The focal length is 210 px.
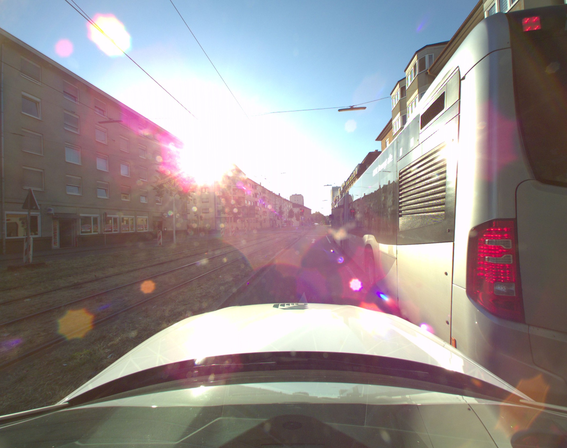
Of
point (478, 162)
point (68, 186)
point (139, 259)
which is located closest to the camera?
point (478, 162)

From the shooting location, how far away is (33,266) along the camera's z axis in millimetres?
7801

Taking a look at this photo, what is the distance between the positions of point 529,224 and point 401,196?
1.51 metres

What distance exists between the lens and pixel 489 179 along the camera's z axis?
4.94 feet

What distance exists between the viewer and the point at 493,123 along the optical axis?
1.50 metres

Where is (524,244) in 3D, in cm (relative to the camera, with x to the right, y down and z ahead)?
(162, 15, 145)

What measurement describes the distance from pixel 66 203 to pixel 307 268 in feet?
73.0

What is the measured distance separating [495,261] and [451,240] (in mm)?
313

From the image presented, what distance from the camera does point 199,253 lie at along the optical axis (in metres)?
11.9

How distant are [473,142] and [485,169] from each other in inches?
9.3

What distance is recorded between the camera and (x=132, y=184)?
2439 centimetres

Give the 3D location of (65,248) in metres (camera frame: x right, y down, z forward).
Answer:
(-18.72, 2.13, 17.92)

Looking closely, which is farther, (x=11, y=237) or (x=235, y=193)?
(x=235, y=193)

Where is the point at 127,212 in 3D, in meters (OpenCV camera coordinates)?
(-17.90, -1.09, 23.79)

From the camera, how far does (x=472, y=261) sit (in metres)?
1.60

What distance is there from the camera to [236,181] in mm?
57462

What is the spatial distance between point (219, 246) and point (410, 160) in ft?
46.2

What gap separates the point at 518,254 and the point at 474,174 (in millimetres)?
610

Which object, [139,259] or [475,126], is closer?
[475,126]

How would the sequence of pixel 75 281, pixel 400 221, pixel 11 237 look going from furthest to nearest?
pixel 11 237, pixel 75 281, pixel 400 221

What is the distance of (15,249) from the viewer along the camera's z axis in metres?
14.8

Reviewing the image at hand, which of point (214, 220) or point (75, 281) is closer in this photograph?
point (75, 281)

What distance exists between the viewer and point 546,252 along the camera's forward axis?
4.68ft
